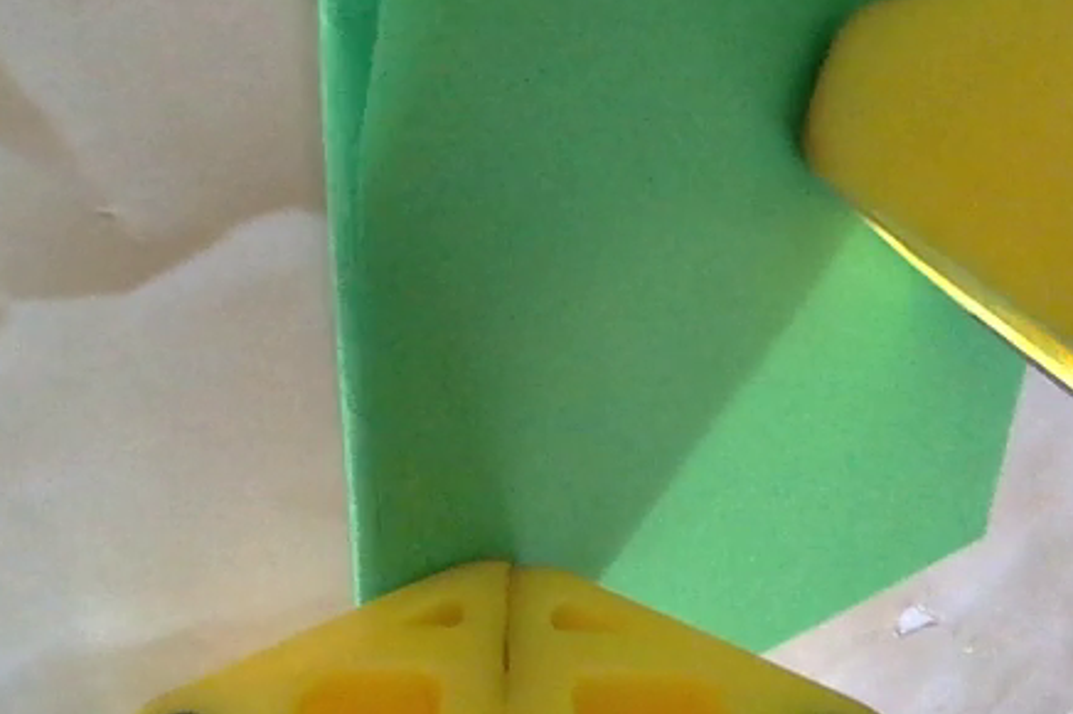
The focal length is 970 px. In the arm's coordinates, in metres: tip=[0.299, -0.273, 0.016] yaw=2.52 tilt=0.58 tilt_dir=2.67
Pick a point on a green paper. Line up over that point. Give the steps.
Green paper: at (648, 368)
Where the gripper would land: (499, 610)
Error right in the picture ≈ 0.015 m
Error up in the picture ≈ 0.024 m
Picture right, in the arm's axes = (cos(yaw), sin(yaw)) = (cos(2.52), sin(2.52)) = (-0.813, 0.582)
Picture up, in the arm's axes = (-sin(yaw), cos(yaw)) = (-0.582, -0.813)
Move = error right × picture right + error up × picture up = 0.015 × (-0.813, 0.582) + 0.024 × (-0.582, -0.813) = (-0.026, -0.011) m
Target = tip + move = (0.299, -0.273) + (-0.026, -0.011) = (0.273, -0.284) m
Length of the move = √((-0.026)² + (-0.011)²) = 0.028 m
Lined up before the move (within 0.02 m)? 0.028 ≥ 0.02, so no
